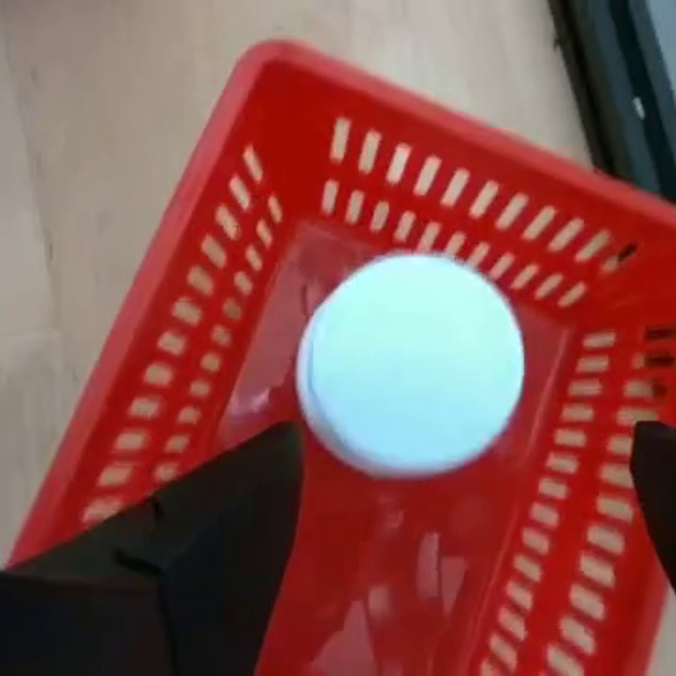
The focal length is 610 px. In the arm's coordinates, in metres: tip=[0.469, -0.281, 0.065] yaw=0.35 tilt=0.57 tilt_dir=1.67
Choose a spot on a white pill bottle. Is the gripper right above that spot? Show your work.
White pill bottle: pixel (412, 367)
Where the gripper would land: (466, 444)
Error right in the image: about -0.013 m
Error up in the image: about 0.011 m
Image right, in the arm's axes = (cos(yaw), sin(yaw)) = (cos(0.35), sin(0.35)) = (0.939, 0.343)
Image up, in the arm's axes = (-sin(yaw), cos(yaw)) = (-0.343, 0.939)
Move = error right * image right + error up * image up = -0.013 * (0.939, 0.343) + 0.011 * (-0.343, 0.939) = (-0.016, 0.006) m
Target = tip + move = (0.469, -0.281) + (-0.016, 0.006) = (0.453, -0.275) m
Distance to move = sqrt((-0.016)^2 + 0.006^2) = 0.017 m
Lined up (within 0.02 m)? 0.017 < 0.02, so yes
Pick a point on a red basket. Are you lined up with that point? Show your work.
Red basket: pixel (628, 263)
Where the gripper would land: (466, 444)
Error right in the image: about 0.043 m
Error up in the image: about 0.042 m
Image right, in the arm's axes = (cos(yaw), sin(yaw)) = (cos(0.35), sin(0.35)) = (0.939, 0.343)
Image up, in the arm's axes = (-sin(yaw), cos(yaw)) = (-0.343, 0.939)
Move = error right * image right + error up * image up = 0.043 * (0.939, 0.343) + 0.042 * (-0.343, 0.939) = (0.026, 0.054) m
Target = tip + move = (0.469, -0.281) + (0.026, 0.054) = (0.495, -0.227) m
Distance to move = sqrt(0.026^2 + 0.054^2) = 0.060 m
Lined up (within 0.02 m)? 0.060 >= 0.02, so no
